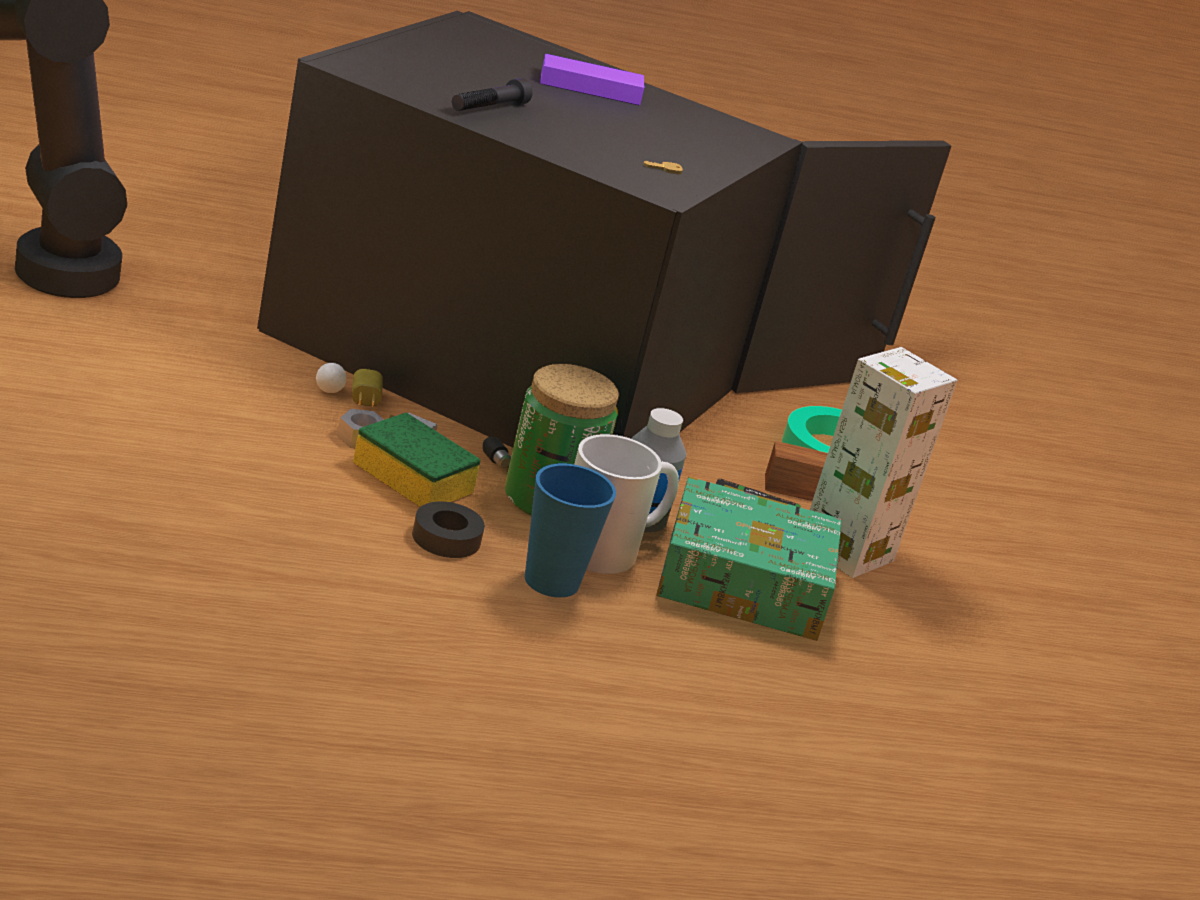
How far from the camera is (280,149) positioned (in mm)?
2377

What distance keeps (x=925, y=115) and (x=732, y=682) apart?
68.88 inches

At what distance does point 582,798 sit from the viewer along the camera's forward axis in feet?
4.64

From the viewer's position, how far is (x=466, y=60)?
1919 mm

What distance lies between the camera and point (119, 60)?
252.0cm

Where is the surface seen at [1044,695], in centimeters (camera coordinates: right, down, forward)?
(39.0, 21.5, 167.8)

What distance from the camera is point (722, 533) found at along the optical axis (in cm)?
168.4

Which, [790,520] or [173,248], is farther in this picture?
[173,248]

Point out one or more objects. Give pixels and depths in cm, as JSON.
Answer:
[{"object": "cup", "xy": [565, 526], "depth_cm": 159.6}, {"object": "sponge", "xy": [416, 460], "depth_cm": 171.3}]

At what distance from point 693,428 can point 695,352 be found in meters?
0.11

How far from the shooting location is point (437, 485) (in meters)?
1.70

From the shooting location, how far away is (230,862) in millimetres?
1275

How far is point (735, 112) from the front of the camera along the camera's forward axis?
9.546 ft

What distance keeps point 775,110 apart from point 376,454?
4.658 ft

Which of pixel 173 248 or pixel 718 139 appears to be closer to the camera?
pixel 718 139

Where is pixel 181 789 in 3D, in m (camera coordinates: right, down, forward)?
(-0.290, 0.235, 1.326)

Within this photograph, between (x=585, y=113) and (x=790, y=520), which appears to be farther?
(x=585, y=113)

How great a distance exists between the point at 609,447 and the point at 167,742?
0.51m
